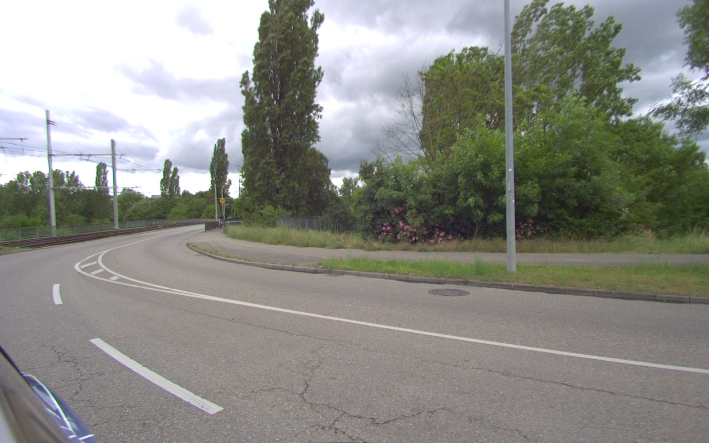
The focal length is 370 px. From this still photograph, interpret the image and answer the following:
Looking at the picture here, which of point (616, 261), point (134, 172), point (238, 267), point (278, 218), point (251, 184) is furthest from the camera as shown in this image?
point (134, 172)

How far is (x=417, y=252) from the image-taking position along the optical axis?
575 inches

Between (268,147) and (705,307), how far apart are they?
2963cm

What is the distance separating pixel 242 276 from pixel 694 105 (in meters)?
12.7

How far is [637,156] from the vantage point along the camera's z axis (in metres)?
29.3

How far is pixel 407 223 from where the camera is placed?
54.7ft

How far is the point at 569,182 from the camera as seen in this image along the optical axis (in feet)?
46.9

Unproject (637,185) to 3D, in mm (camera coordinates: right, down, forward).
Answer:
(14169, -1688, 18123)

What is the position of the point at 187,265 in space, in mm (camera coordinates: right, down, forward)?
(-5753, 1582, 13079)

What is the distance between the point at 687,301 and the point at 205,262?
13.8 m

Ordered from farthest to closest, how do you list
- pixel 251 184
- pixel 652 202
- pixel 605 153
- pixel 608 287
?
pixel 251 184 > pixel 652 202 > pixel 605 153 > pixel 608 287

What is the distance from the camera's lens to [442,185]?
50.6ft

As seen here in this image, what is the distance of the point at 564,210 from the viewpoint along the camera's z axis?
47.7ft

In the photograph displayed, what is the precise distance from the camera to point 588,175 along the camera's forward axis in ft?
48.6

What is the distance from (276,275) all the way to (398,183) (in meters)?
8.25

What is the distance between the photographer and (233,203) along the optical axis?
4560cm

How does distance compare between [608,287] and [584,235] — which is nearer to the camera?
[608,287]

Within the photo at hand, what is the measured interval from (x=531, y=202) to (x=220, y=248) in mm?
14763

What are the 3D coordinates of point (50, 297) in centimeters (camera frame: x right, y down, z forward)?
(-598, 151, 737)

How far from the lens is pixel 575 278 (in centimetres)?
820

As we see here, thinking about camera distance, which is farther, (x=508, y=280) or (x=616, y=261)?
(x=616, y=261)

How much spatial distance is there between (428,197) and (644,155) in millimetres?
24551

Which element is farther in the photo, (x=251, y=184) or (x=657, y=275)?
(x=251, y=184)
